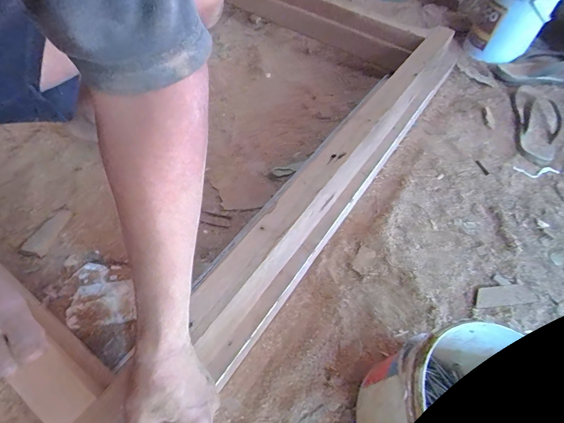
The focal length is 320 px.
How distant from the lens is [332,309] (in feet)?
1.743

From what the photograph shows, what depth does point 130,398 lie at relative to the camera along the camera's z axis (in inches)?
11.10

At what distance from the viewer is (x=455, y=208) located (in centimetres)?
67.2

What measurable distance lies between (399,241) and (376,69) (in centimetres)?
51.2

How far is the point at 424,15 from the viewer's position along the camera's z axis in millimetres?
1069

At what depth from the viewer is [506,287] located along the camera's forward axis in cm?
57.4

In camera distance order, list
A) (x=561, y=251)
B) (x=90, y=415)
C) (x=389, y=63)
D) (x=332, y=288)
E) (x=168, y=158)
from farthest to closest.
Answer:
(x=389, y=63)
(x=561, y=251)
(x=332, y=288)
(x=90, y=415)
(x=168, y=158)

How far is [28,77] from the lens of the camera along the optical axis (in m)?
0.380

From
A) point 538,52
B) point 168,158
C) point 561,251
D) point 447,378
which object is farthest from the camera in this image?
point 538,52

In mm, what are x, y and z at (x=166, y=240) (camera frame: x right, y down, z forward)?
(-91, 23, 258)

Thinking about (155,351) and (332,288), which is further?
(332,288)

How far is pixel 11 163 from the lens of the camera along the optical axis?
2.183 ft

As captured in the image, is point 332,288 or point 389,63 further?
point 389,63

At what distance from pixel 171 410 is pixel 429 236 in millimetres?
526

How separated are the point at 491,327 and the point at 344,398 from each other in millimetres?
221

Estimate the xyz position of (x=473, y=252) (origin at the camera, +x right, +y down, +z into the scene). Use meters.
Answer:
(0.358, 0.077, 0.608)

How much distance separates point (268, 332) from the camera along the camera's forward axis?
0.515 m

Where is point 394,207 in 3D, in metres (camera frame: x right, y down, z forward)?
(0.226, -0.009, 0.653)

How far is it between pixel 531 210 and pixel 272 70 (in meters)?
0.709

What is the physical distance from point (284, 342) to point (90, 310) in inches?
11.95

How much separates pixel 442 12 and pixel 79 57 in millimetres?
1146

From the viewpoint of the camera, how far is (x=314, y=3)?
861 mm
